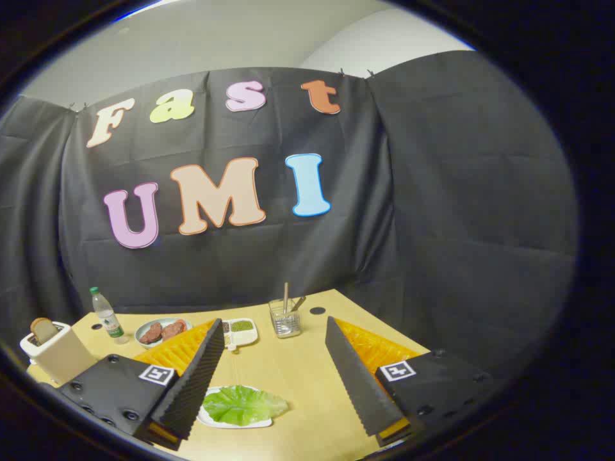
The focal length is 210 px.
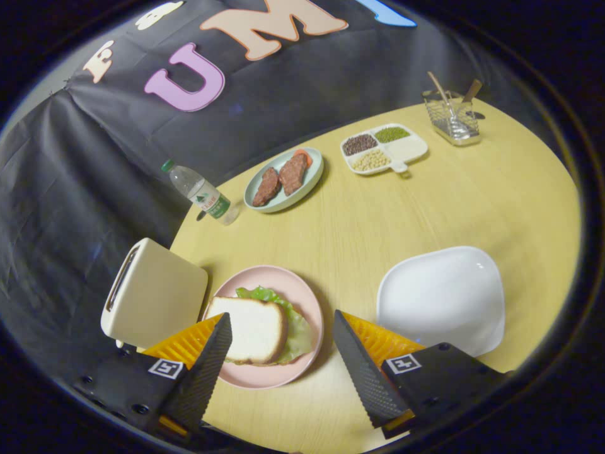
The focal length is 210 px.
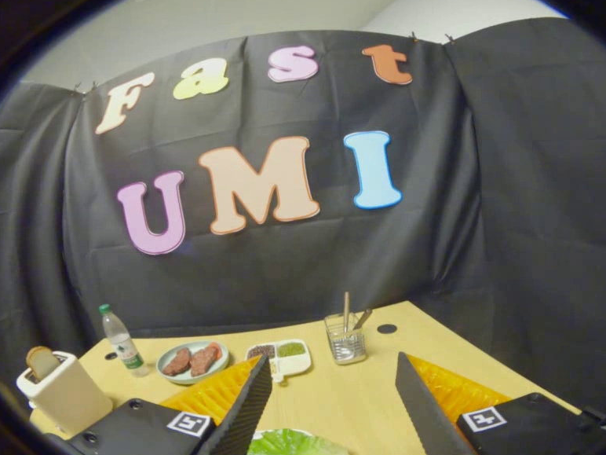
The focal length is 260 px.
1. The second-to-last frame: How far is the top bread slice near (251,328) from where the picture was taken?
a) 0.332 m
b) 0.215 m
b
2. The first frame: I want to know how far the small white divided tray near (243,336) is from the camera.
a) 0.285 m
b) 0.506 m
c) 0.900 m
b
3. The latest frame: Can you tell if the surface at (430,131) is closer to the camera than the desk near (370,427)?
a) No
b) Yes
a
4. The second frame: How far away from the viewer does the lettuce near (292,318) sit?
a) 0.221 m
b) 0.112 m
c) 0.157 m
a
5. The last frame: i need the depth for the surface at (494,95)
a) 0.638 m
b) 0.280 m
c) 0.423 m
a
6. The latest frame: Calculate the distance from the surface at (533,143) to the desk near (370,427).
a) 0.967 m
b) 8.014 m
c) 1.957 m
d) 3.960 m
a
